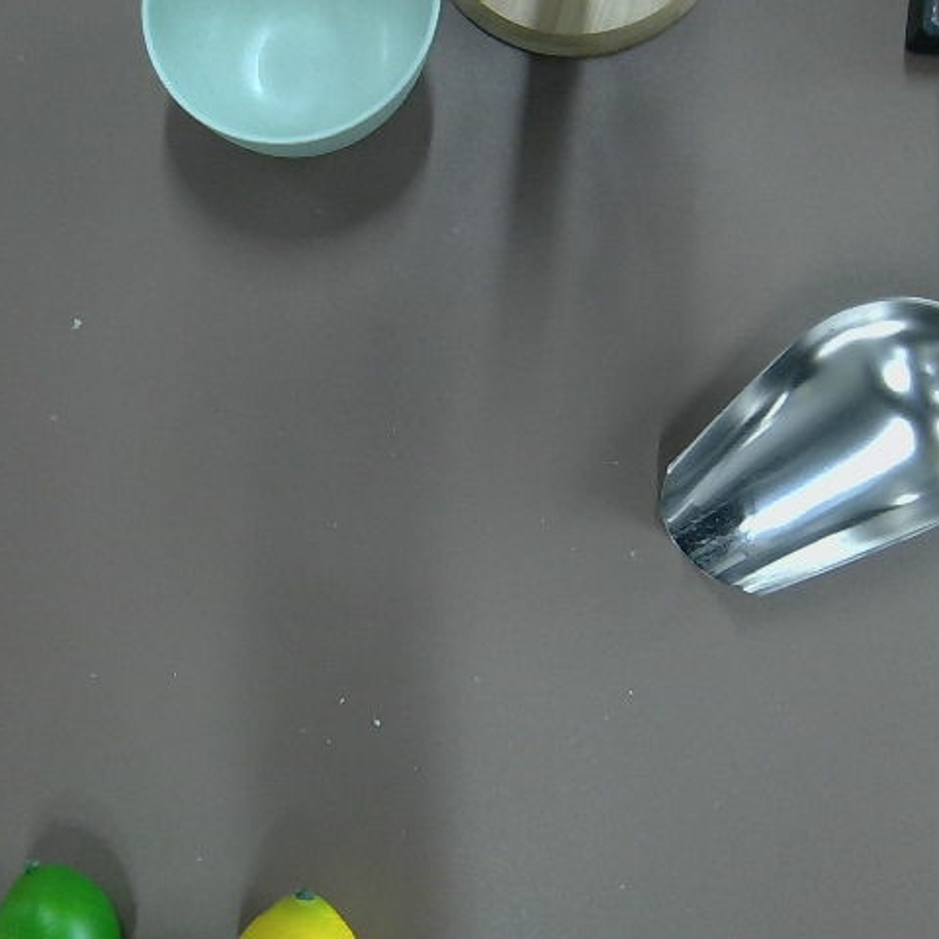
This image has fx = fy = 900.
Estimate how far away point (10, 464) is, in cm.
45.7
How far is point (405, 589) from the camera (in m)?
0.432
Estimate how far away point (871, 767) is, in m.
0.403
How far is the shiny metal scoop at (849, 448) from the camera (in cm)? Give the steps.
True span ≈ 9.6 cm
Edge pixels: (802, 337), (891, 544)
Span in the image = √((891 - 802)² + (544 - 337)²) = 225 px
Distance = focal length × true span / span in the image = 900 × 9.6 / 225 = 38.4 cm
